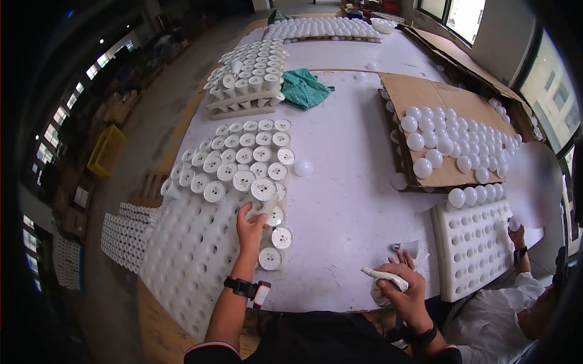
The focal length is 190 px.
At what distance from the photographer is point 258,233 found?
16.49 inches

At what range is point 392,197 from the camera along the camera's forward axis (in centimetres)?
62.7

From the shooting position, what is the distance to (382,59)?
114.0 cm

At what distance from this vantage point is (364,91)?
2.922 feet

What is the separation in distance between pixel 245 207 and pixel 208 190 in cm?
12.8

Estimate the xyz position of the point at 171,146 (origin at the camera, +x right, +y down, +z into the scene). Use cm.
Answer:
(-158.7, -42.5, 183.0)

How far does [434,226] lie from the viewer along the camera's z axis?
0.55 metres

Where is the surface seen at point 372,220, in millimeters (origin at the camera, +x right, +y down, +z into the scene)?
(241, 133, 603)

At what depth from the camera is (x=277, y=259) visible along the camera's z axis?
19.45 inches

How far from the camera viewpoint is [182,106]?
7.016 ft

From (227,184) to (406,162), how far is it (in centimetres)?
61.6

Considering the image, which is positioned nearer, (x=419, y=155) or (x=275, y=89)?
(x=419, y=155)

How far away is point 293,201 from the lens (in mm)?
665

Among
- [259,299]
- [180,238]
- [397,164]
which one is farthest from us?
[397,164]

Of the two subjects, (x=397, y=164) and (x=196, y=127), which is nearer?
(x=397, y=164)

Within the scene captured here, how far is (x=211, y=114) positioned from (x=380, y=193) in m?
0.92

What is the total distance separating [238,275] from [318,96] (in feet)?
2.71

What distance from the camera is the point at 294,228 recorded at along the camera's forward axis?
619 mm

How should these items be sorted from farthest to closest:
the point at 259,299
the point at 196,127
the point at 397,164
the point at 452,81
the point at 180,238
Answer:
the point at 452,81 → the point at 196,127 → the point at 397,164 → the point at 180,238 → the point at 259,299

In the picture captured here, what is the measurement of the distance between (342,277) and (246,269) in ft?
1.05

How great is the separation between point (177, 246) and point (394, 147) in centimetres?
89.8

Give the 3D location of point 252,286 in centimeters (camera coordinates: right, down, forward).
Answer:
(-11.1, 23.4, 36.0)

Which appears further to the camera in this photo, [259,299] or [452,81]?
[452,81]
